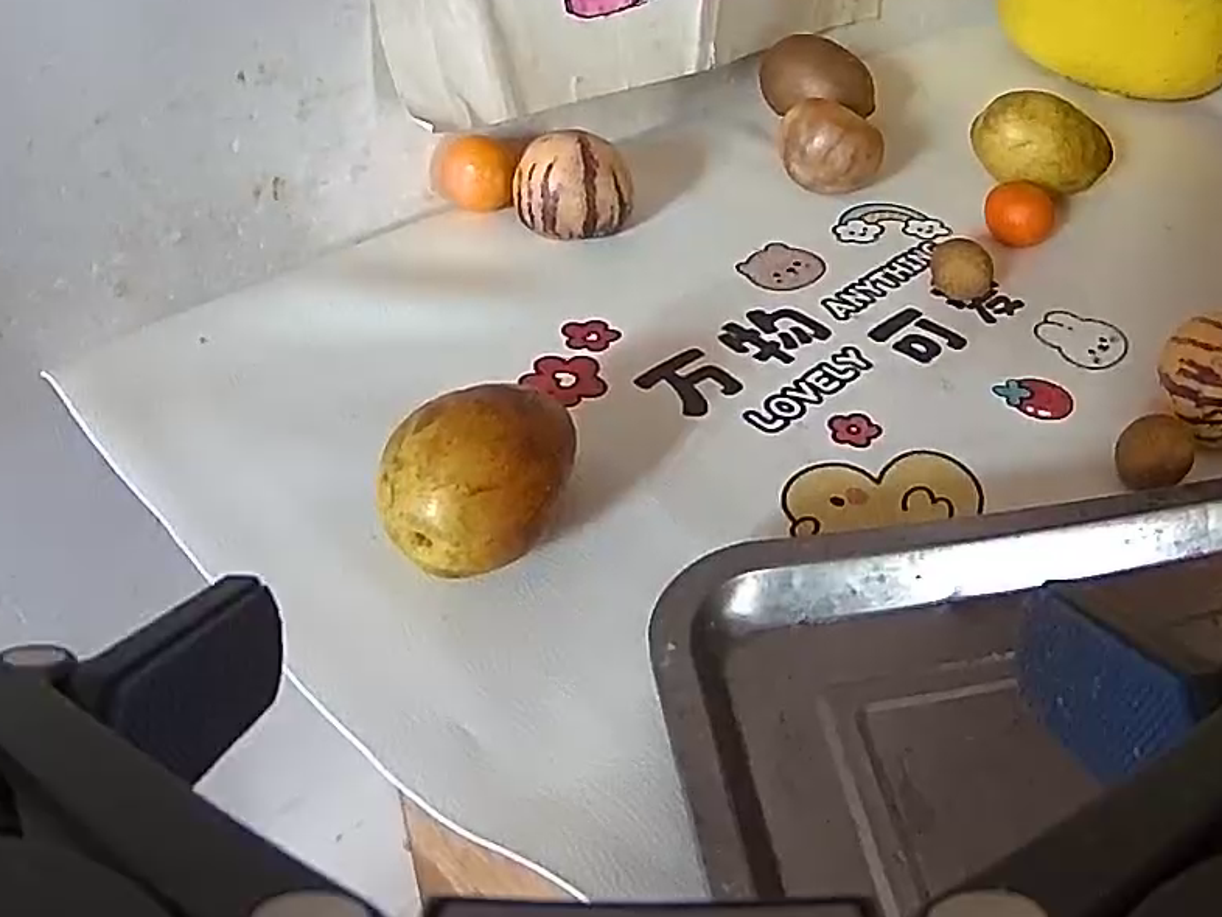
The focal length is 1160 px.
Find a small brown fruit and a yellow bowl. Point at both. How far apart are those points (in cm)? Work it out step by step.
Small brown fruit: at (832, 153), depth ≈ 54.0 cm
Yellow bowl: at (1143, 33), depth ≈ 64.3 cm
Offset in the image plane ≈ 23.3 cm
Depth offset = 64.3 - 54.0 = 10.3 cm
Distance = √(offset in the image plane² + depth offset²) = √(23.3² + 10.3²) = 25.5 cm
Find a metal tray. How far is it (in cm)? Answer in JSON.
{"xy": [857, 749], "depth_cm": 28.7}
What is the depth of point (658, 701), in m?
0.304
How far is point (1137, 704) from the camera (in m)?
0.103
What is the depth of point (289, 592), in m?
0.328
